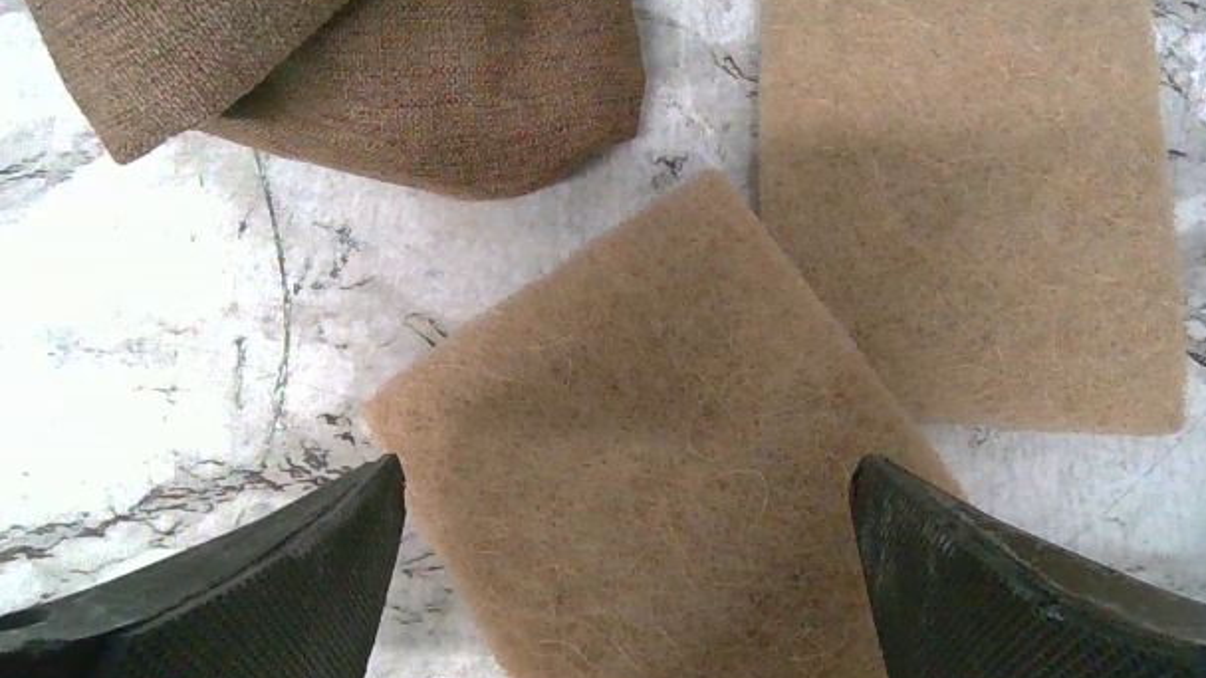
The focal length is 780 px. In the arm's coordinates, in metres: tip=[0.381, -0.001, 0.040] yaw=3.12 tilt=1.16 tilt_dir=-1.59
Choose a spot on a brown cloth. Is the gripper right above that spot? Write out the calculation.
Brown cloth: pixel (631, 445)
Where the gripper would land: (612, 495)
Error right in the image ≈ 0.004 m
Error up in the image ≈ 0.011 m
Image right, in the arm's axes = (cos(yaw), sin(yaw)) = (cos(3.12), sin(3.12)) = (-1.000, 0.022)
Image up, in the arm's axes = (-sin(yaw), cos(yaw)) = (-0.022, -1.000)
Move = error right * image right + error up * image up = 0.004 * (-1.000, 0.022) + 0.011 * (-0.022, -1.000) = (-0.004, -0.011) m
New position = tip + move = (0.381, -0.001) + (-0.004, -0.011) = (0.377, -0.012) m
Length of the move = sqrt((-0.004)^2 + (-0.011)^2) = 0.012 m
Lined up (within 0.02 m)? 0.012 < 0.02, so yes
